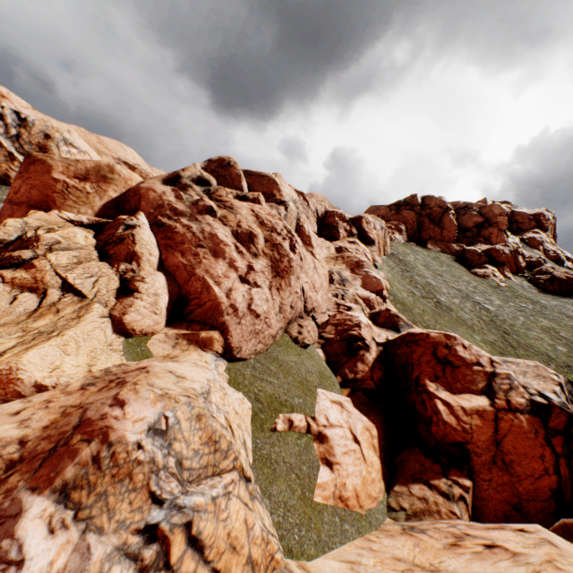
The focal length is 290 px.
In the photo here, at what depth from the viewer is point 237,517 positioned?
17.2ft

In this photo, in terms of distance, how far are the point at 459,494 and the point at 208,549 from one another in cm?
871

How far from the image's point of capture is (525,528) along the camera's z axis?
6.94 meters

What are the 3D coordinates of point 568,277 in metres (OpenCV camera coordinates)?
(47.76, -1.59, 48.44)

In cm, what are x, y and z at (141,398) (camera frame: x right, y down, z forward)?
(-274, 212, 539)

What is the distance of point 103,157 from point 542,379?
298ft

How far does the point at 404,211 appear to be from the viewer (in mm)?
59688

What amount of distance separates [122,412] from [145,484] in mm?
1340

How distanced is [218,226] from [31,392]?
26.7ft

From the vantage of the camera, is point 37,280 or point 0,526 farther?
point 37,280

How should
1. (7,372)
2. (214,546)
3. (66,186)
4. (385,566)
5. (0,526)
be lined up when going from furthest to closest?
(66,186) → (385,566) → (7,372) → (214,546) → (0,526)

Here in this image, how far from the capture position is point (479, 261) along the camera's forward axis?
53.4 metres

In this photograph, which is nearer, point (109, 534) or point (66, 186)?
point (109, 534)

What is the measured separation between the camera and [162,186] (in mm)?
12727

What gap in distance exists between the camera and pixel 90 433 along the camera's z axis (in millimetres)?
4582

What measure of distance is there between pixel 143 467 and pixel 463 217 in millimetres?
77934

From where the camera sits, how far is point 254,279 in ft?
37.9

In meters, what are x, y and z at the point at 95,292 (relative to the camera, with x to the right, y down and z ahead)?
(-5.94, 0.18, 8.90)

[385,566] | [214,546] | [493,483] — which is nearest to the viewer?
[214,546]

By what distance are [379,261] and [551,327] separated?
2339cm

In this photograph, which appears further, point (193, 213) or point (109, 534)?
point (193, 213)

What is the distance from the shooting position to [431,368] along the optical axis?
12195 millimetres

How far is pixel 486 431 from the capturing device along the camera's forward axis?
34.1 ft
